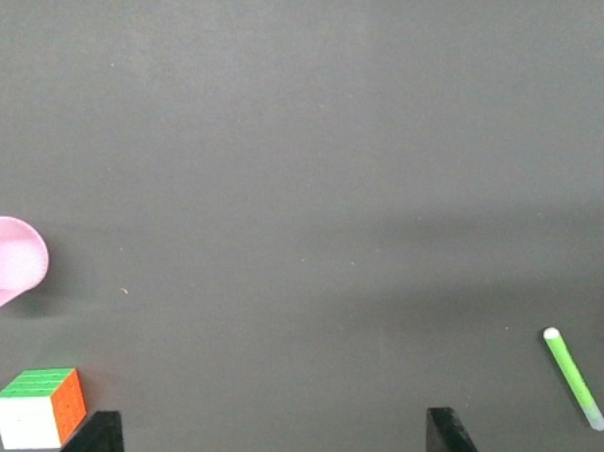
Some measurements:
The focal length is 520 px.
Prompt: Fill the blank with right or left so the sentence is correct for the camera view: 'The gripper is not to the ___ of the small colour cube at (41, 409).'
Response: left

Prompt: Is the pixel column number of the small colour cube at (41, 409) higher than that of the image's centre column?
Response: no

